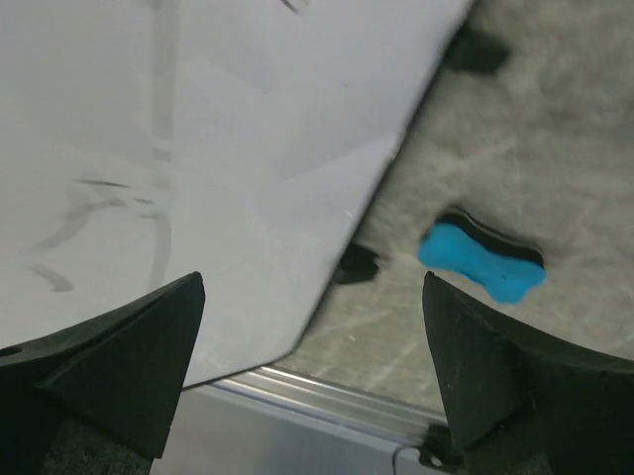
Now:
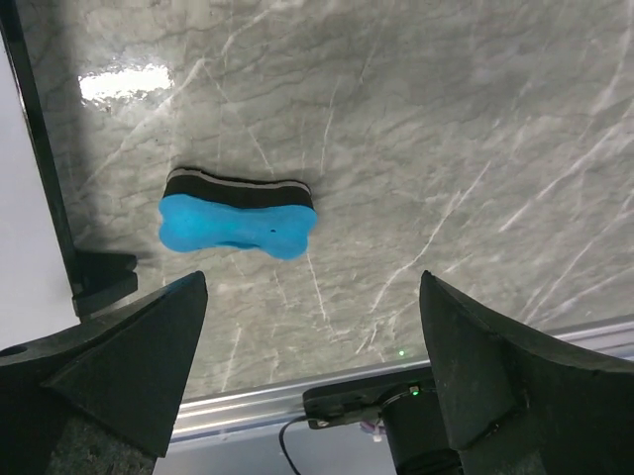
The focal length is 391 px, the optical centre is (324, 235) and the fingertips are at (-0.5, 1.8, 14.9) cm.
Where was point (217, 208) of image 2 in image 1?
[475, 245]
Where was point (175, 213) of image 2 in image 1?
[442, 238]
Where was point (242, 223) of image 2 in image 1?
[484, 262]
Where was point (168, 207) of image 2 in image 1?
[439, 232]
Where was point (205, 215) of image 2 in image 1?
[462, 247]
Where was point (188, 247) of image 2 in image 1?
[432, 264]
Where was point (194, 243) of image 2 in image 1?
[438, 263]
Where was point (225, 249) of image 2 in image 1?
[456, 276]
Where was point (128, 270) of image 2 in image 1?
[374, 264]
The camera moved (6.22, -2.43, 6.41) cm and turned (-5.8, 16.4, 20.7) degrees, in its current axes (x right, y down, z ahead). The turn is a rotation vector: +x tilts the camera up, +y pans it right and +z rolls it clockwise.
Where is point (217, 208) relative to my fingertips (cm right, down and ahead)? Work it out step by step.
Same point in image 1: (475, 245)
Lens distortion: small
Without the rotation = (475, 245) rotated by (5.8, -16.4, -20.7) degrees = (346, 175)
Disparity in x = 346 - 217 = 129 px
Pixels from centre = 346 - 324 = 22 px
Depth = (focal length * move right - pixels from centre * move ahead) / disparity = (391 * 6.22 - 22 * 6.41) / 129 = (2432.02 - 141.02) / 129 = 2291 / 129 = 17.8 cm
Right of the camera = (x - centre x) * depth / focal length = (217 - 324) * 17.8 / 391 = -4.9 cm
Down from the camera = (y - centre y) * depth / focal length = (208 - 235) * 17.8 / 391 = -1.2 cm
Offset = (right, down, depth) - fingertips = (-4.9, -1.2, 17.8) - (-0.5, 1.8, 14.9) = (-4.4, -3.0, 2.9) cm
Between the fingers? no
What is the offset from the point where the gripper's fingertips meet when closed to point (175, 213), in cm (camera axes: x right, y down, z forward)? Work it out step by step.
Same point in image 1: (442, 238)
Lens distortion: small
Without the rotation = (442, 238) rotated by (5.8, -16.4, -20.7) degrees = (316, 179)
Disparity in x = 316 - 175 = 141 px
Pixels from centre = 316 - 324 = -8 px
Depth = (focal length * move right - pixels from centre * move ahead) / disparity = (391 * 6.22 - (-8) * 6.41) / 141 = (2432.02 - (-51.28)) / 141 = 2483.3 / 141 = 17.6 cm
Right of the camera = (x - centre x) * depth / focal length = (175 - 324) * 17.6 / 391 = -6.7 cm
Down from the camera = (y - centre y) * depth / focal length = (213 - 235) * 17.6 / 391 = -1.0 cm
Offset = (right, down, depth) - fingertips = (-6.7, -1.0, 17.6) - (-0.5, 1.8, 14.9) = (-6.2, -2.8, 2.7) cm
Between the fingers? no
